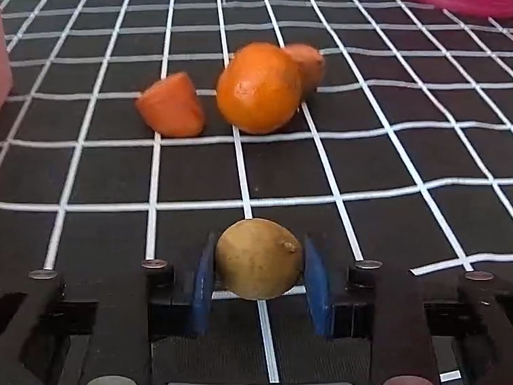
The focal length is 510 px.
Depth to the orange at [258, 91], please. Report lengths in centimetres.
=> 22.0
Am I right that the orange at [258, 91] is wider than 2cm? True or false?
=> True
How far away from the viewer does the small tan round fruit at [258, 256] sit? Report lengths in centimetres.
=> 12.4
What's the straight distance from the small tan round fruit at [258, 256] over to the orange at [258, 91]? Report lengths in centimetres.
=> 10.7
